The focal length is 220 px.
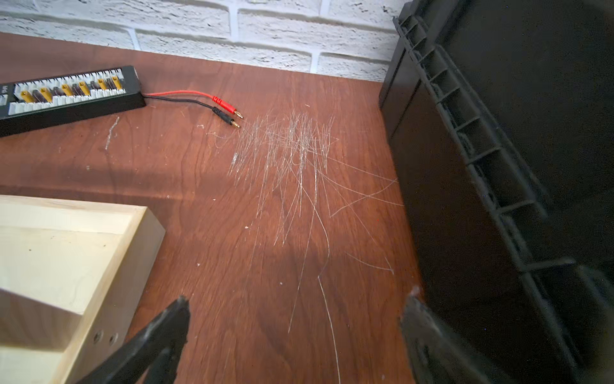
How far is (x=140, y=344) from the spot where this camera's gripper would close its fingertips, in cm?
5.7

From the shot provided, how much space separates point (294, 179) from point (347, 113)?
5.60 inches

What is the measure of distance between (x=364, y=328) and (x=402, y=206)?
121 millimetres

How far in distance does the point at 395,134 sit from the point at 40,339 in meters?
0.317

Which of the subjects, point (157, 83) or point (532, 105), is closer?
point (532, 105)

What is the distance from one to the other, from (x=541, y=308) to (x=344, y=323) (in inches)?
4.33

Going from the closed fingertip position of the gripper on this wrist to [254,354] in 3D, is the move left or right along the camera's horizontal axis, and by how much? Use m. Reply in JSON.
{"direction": "left", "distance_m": 0.029}

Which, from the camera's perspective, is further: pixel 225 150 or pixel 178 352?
pixel 225 150

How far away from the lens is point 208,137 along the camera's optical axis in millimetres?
255

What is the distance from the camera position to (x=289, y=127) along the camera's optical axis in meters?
0.281

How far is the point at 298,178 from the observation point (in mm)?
236

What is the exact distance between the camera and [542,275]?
0.093 metres

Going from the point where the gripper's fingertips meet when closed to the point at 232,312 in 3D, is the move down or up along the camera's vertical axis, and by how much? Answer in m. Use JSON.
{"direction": "down", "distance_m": 0.034}

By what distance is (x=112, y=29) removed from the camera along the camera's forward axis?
347 mm

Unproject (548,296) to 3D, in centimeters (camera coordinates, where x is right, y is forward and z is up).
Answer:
(10.5, 8.9, -4.2)

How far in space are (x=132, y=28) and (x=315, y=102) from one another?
31.6 cm

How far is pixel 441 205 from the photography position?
0.165 m

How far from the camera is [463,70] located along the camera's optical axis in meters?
0.160

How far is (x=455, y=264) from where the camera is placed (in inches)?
5.79

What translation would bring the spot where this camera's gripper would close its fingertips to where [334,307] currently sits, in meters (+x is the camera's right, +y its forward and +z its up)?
(0.030, 0.073, -0.036)

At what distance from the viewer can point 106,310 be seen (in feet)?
0.400

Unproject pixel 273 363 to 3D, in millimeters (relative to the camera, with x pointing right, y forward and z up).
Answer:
(-15, 145, -109)

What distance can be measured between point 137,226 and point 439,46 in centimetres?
27.4

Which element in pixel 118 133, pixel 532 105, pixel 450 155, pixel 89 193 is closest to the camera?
pixel 532 105

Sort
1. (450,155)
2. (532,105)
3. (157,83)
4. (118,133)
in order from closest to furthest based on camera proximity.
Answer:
(532,105) → (450,155) → (118,133) → (157,83)

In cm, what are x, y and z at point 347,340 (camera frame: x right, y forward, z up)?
(3.8, 15.7, -10.3)
